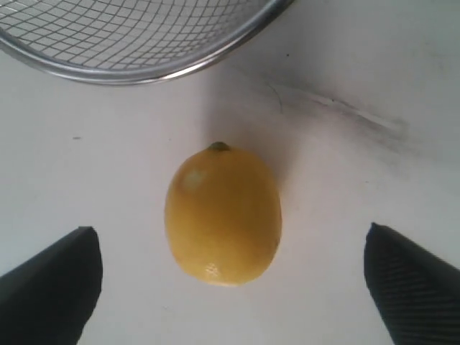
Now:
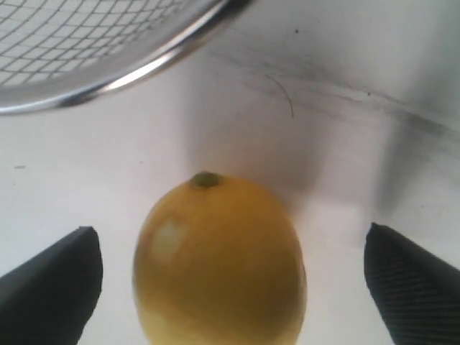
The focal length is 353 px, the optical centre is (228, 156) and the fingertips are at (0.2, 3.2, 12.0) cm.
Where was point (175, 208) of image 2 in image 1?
[198, 162]
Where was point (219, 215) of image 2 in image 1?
[227, 167]
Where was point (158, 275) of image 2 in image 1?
[185, 201]
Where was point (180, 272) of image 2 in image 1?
[200, 199]
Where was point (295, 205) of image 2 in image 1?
[278, 175]
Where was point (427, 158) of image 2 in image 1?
[370, 147]
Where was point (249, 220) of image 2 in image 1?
[247, 172]
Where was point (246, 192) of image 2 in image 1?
[245, 156]
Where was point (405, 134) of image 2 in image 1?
[355, 130]
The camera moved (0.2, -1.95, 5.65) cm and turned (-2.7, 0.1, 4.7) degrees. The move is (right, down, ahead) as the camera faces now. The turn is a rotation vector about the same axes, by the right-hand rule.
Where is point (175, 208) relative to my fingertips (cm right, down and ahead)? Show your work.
In image 1: (198, 162)
Lens distortion: small
With the camera's turn undone = (198, 162) rotated by (2.7, -0.1, -4.7) degrees = (197, 148)
Shift in y = 148 − 208 = -60 px
Pixels from centre = 148 − 156 = -8 px
Depth = (focal length × move down − pixels from centre × move ahead) ÷ shift = (353 × (-1.95) − (-8) × 5.65) ÷ (-60) = (-688.35 − (-45.2)) ÷ (-60) = -643.15 ÷ (-60) = 10.7 cm
Right of the camera = (x − centre x) × depth ÷ focal length = (175 − 228) × 10.7 ÷ 353 = -1.6 cm
Down from the camera = (y − centre y) × depth ÷ focal length = (208 − 156) × 10.7 ÷ 353 = 1.6 cm
From the fingertips = (right, down, depth) − fingertips = (-1.6, 1.6, 10.7) − (0.2, 3.2, 12.0) = (-1.8, -1.6, -1.3) cm
Between the fingers? no
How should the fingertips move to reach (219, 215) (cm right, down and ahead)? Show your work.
In image 1: (227, 167)
Lens distortion: small
With the camera's turn undone = (227, 167) rotated by (2.7, -0.1, -4.7) degrees = (227, 150)
Shift in y = 150 − 215 = -65 px
Pixels from centre = 150 − 156 = -6 px
Depth = (focal length × move down − pixels from centre × move ahead) ÷ shift = (353 × (-1.95) − (-6) × 5.65) ÷ (-65) = (-688.35 − (-33.9)) ÷ (-65) = -654.45 ÷ (-65) = 10.1 cm
Right of the camera = (x − centre x) × depth ÷ focal length = (219 − 228) × 10.1 ÷ 353 = -0.3 cm
Down from the camera = (y − centre y) × depth ÷ focal length = (215 − 156) × 10.1 ÷ 353 = 1.7 cm
From the fingertips = (right, down, depth) − fingertips = (-0.3, 1.7, 10.1) − (0.2, 3.2, 12.0) = (-0.5, -1.5, -1.9) cm
Between the fingers? no
